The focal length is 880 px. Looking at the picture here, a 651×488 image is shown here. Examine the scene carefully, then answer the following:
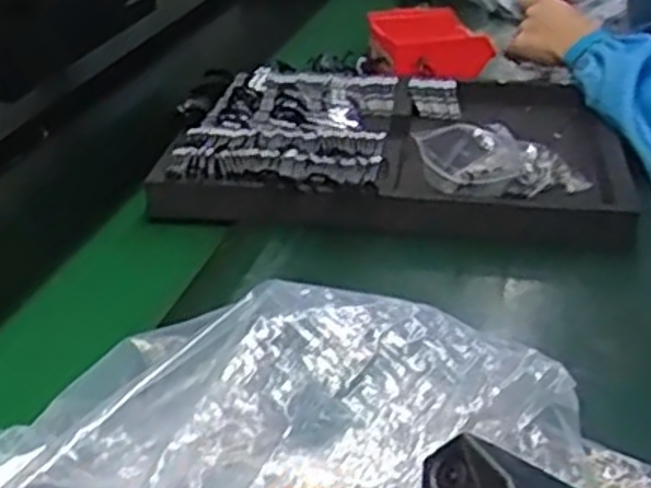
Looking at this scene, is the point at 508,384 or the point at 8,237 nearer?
the point at 508,384

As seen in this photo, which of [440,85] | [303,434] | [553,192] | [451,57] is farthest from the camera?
[451,57]

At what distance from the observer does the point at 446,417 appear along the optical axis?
32.7 centimetres

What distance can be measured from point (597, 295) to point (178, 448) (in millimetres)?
475

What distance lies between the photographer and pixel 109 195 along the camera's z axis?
1067 mm

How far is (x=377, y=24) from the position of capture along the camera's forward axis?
3.600 feet

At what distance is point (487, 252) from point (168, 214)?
28.3 centimetres

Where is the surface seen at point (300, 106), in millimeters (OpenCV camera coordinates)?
(-26, -142, 906)

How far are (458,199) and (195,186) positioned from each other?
0.231m

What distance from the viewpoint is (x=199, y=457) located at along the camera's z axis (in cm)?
32.4

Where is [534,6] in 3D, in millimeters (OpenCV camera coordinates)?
(265, -302, 1131)

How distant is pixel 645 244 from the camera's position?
30.54 inches

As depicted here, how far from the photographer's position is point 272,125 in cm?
86.6

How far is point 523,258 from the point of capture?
0.752 meters

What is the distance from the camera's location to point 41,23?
97.5cm

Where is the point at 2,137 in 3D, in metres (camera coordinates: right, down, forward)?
(-0.362, -0.119, 0.974)

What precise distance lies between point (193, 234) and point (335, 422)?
456 millimetres

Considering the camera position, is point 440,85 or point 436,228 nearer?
point 436,228

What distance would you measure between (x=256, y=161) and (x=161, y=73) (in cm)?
93.1

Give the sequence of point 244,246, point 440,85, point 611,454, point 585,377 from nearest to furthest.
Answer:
point 611,454 < point 585,377 < point 244,246 < point 440,85

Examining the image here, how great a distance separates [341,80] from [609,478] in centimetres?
57.1

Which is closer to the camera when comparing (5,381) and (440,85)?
(5,381)

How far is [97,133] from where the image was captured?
1.035 metres
